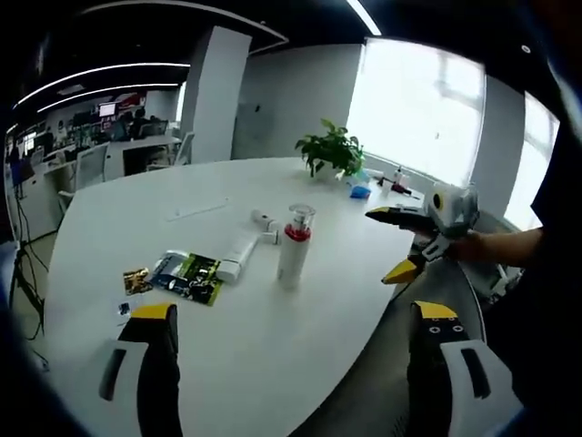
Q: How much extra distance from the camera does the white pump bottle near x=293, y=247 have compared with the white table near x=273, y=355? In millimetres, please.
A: 83
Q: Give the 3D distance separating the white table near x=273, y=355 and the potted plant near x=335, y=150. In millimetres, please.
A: 982
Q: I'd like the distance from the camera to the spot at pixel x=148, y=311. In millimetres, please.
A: 75
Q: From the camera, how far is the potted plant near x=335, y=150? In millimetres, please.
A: 990
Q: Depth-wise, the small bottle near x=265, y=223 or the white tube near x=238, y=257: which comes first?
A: white tube
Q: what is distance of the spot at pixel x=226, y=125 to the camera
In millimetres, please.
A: 2788
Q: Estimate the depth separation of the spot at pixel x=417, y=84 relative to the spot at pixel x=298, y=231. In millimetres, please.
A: 1279
